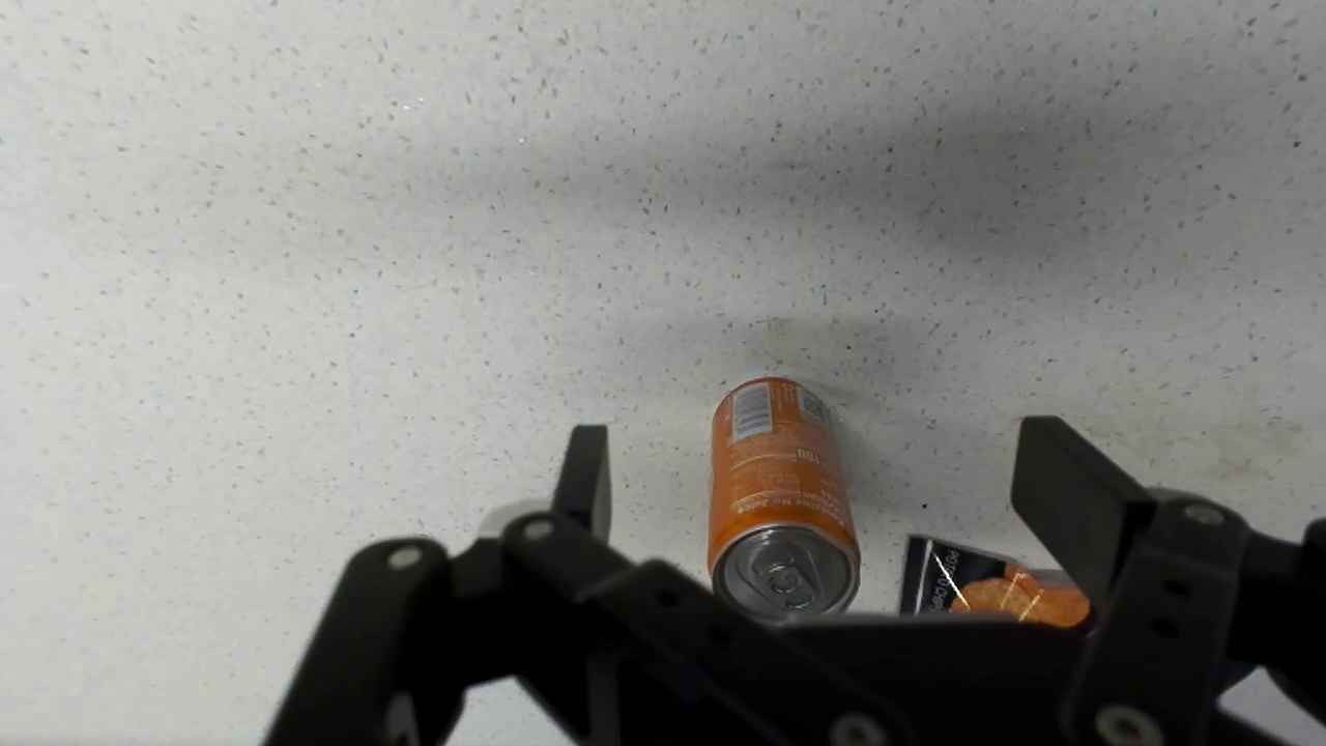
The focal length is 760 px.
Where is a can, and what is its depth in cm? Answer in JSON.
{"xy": [784, 552], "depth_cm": 26.7}
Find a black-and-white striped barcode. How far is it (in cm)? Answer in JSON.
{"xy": [752, 407], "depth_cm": 33.0}
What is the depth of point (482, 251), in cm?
32.9
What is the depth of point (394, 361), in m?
0.358
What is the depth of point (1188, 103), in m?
0.287
